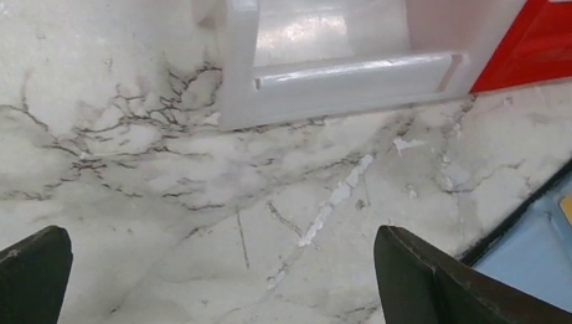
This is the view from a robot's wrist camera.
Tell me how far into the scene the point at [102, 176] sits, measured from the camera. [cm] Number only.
24.3

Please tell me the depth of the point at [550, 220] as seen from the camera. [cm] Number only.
30.7

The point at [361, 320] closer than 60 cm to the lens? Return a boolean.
true

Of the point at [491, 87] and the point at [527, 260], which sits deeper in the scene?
point at [527, 260]

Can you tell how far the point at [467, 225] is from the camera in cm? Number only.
30.4

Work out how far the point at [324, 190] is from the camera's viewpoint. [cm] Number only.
27.7

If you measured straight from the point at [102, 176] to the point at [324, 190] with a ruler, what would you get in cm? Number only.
11.0

